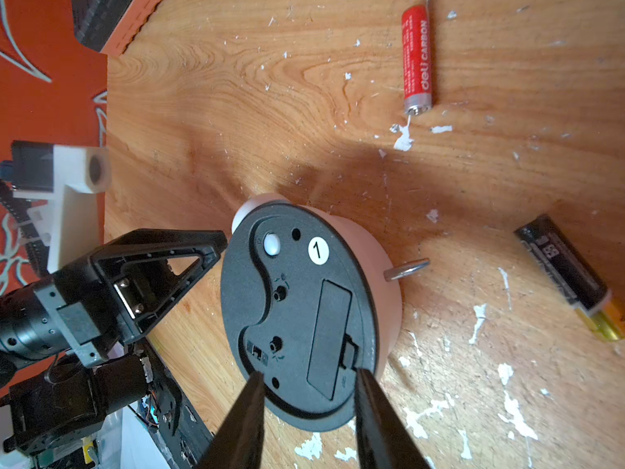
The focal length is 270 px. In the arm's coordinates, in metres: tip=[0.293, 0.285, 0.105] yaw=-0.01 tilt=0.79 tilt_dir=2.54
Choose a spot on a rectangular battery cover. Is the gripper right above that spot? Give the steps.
Rectangular battery cover: at (329, 335)
Spot straight below the gripper: (366, 347)
Error right in the image ~ -0.021 m
Error up in the image ~ 0.000 m
Image right, in the arm's axes = (cos(yaw), sin(yaw)) = (cos(-0.01), sin(-0.01)) = (1.000, -0.010)
Image up, in the arm's axes = (-sin(yaw), cos(yaw)) = (0.010, 1.000)
Move = error right * image right + error up * image up = -0.021 * (1.000, -0.010) + 0.000 * (0.010, 1.000) = (-0.021, 0.000) m
Goal = tip + move = (0.293, 0.285) + (-0.021, 0.000) = (0.272, 0.285) m
Length of the move = sqrt((-0.021)**2 + 0.000**2) = 0.021 m
Lined up (within 0.02 m)? 0.021 >= 0.02, so no
